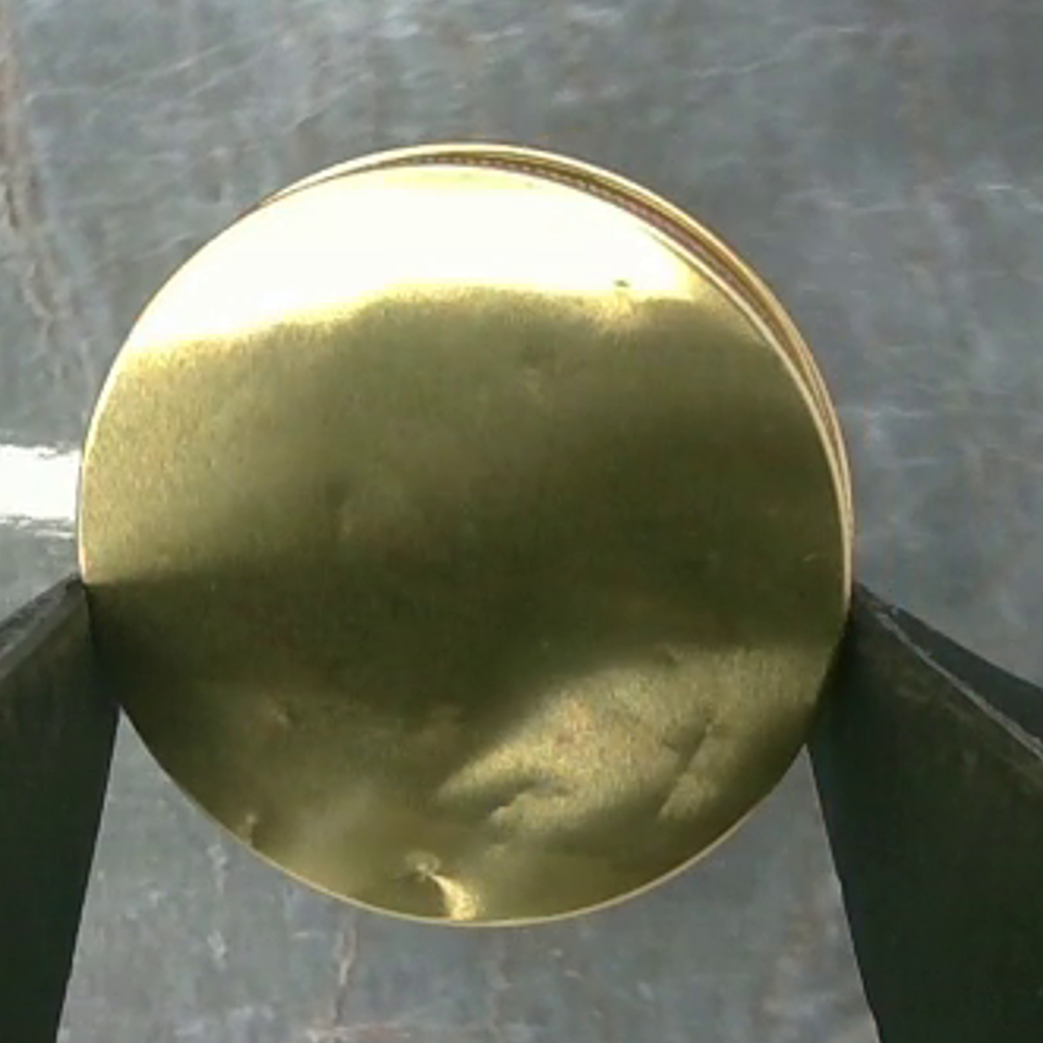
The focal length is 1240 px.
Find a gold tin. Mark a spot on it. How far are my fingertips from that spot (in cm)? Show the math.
Where the fingertips would meet: at (463, 616), depth ≈ 14.9 cm
Gold tin: at (467, 474), depth ≈ 12.3 cm
Ahead = object depth - fingertip depth = 12.3 - 14.9 = -2.6 cm
Right of the fingertips ≈ 0.1 cm
Down from the fingertips ≈ -1.8 cm
Total distance = √(ahead² + right² + down²) = √((-2.6)² + 0.1² + (-1.8)²) = 3.2 cm
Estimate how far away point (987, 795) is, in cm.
9.5
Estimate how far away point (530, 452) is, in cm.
12.2
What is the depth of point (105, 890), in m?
0.274
